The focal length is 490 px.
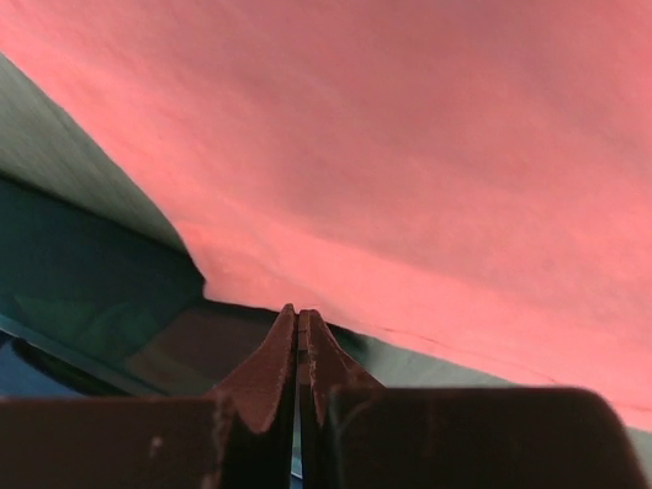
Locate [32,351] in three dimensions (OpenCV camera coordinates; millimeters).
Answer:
(-110, 40, 177)

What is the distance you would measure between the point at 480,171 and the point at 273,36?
0.052 metres

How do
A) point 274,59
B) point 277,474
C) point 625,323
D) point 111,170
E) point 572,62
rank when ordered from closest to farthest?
point 277,474 → point 572,62 → point 274,59 → point 625,323 → point 111,170

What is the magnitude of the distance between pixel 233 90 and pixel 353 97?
0.108 ft

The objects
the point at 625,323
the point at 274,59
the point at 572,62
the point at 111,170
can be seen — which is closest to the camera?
the point at 572,62

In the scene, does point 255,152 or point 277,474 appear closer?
point 277,474

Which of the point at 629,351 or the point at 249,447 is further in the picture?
the point at 629,351

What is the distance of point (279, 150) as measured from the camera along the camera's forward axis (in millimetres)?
134

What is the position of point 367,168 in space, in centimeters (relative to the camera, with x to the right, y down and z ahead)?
(1.1, -1.9, 12.4)

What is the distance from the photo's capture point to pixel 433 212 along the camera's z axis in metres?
0.129

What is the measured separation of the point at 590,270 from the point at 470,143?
0.051 m

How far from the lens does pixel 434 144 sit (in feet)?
0.345

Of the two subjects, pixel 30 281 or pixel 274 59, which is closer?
pixel 274 59

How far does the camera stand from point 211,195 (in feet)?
0.604

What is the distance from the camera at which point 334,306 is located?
23.8 centimetres

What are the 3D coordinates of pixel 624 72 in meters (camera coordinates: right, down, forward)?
(0.044, -0.026, 0.073)

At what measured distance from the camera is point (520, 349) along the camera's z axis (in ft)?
0.623

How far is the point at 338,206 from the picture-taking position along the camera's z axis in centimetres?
14.8

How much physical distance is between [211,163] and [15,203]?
18.1cm

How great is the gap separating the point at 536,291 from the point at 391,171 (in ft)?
0.198

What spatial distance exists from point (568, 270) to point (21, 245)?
260mm

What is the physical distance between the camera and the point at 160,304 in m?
0.247

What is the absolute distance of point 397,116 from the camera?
102mm
